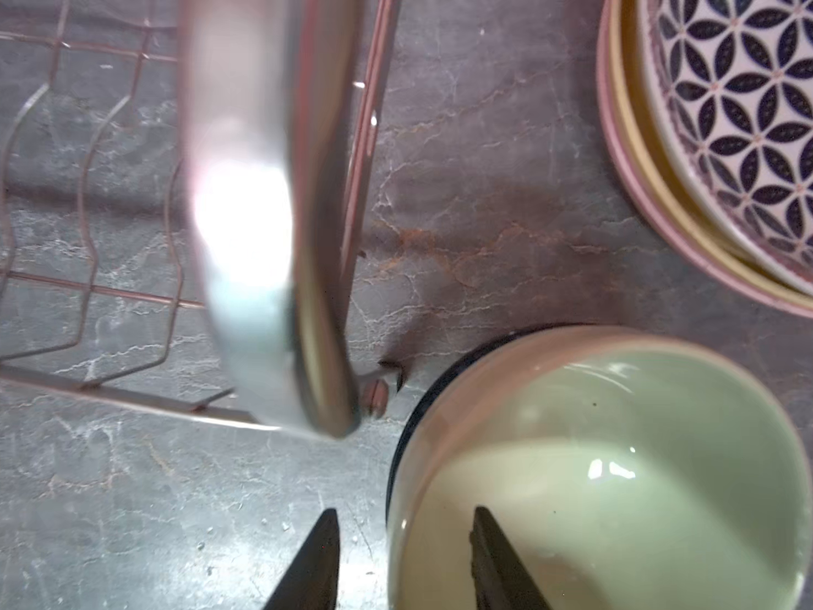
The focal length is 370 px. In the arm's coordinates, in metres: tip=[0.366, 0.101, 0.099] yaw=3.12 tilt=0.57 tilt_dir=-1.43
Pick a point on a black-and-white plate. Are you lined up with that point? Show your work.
Black-and-white plate: at (793, 90)
Going straight down, the gripper lands at: (395, 533)
Gap right in the image ≈ 0.161 m
Gap up in the image ≈ 0.144 m
Image right, in the arm's axes = (cos(yaw), sin(yaw)) = (cos(3.12), sin(3.12)) = (-1.000, 0.022)
Image up, in the arm's axes = (-sin(yaw), cos(yaw)) = (-0.022, -1.000)
Move = gap right × image right + gap up × image up = 0.161 × (-1.000, 0.022) + 0.144 × (-0.022, -1.000) = (-0.164, -0.140) m
New position = tip + move = (0.366, 0.101) + (-0.164, -0.140) = (0.202, -0.039) m
Distance to move = √((-0.164)² + (-0.140)²) = 0.216 m
Lined up (within 0.02 m)? 0.216 ≥ 0.02, so no
